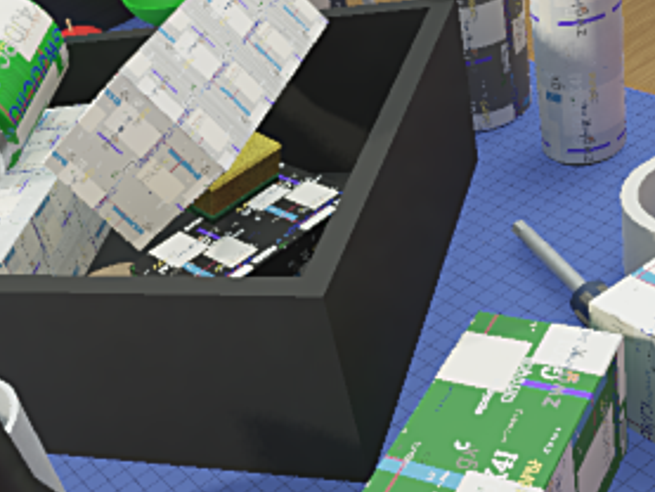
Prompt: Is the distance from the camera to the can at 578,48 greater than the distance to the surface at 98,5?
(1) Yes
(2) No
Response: (2)

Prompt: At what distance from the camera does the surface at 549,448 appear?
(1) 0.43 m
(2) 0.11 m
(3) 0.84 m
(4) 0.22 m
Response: (1)

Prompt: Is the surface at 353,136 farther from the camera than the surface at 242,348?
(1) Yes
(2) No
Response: (1)

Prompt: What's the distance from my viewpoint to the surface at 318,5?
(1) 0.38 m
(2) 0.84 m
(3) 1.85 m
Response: (2)

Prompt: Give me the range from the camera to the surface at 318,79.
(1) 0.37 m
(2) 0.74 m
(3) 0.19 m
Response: (2)

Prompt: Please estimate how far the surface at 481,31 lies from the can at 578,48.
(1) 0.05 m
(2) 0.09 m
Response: (2)

